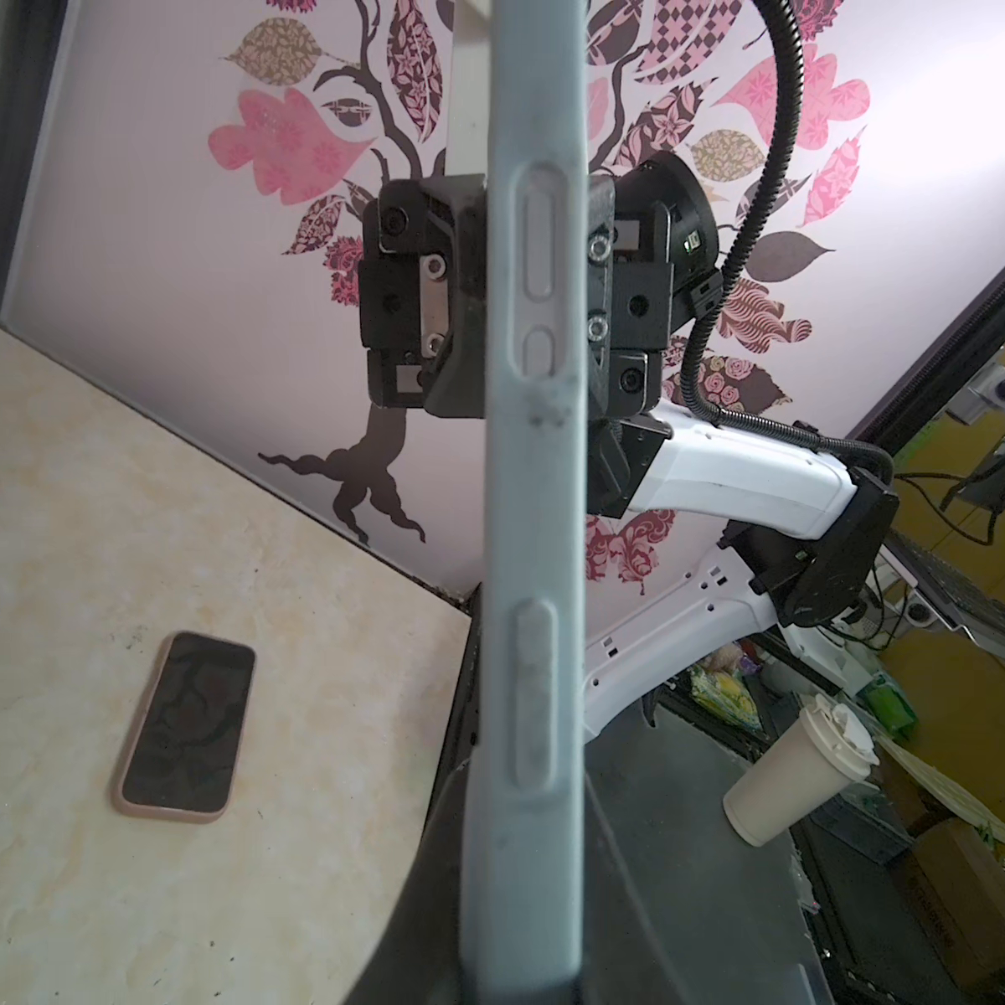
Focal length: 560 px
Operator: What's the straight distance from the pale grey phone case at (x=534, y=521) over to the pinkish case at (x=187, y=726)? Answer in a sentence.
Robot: The segment joining the pale grey phone case at (x=534, y=521) and the pinkish case at (x=187, y=726) has a length of 49.0 cm.
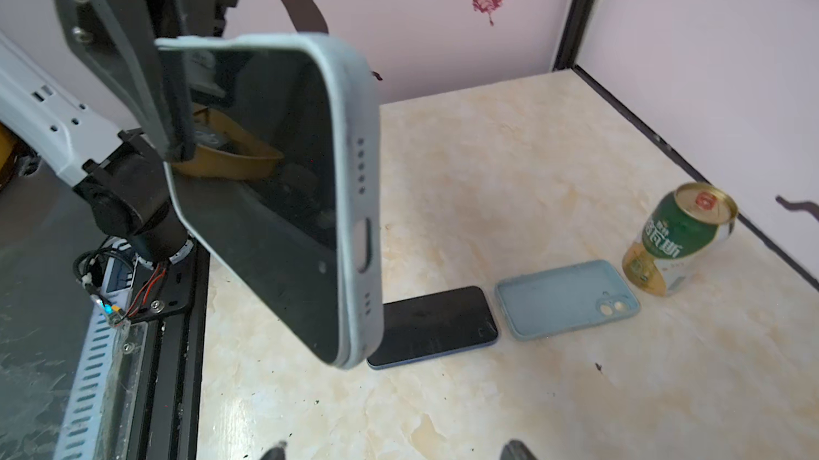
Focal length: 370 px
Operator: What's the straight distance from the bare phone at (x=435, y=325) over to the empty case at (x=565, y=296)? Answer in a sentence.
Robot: The segment joining the bare phone at (x=435, y=325) and the empty case at (x=565, y=296) has a length of 16.2 cm.
